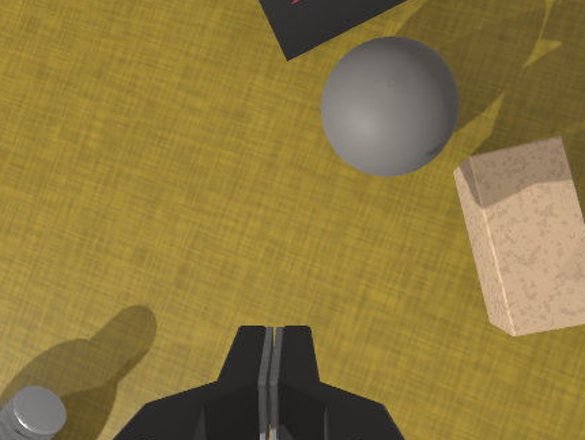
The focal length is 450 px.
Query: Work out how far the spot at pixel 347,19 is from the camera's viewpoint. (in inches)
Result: 8.3 in.
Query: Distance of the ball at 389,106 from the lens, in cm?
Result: About 15.9 cm.
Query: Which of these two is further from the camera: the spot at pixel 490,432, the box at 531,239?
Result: The spot at pixel 490,432.
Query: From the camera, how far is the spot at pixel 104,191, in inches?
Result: 9.4 in from the camera.
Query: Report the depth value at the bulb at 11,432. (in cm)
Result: It's about 19.6 cm away.
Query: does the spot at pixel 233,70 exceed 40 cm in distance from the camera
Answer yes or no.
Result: no
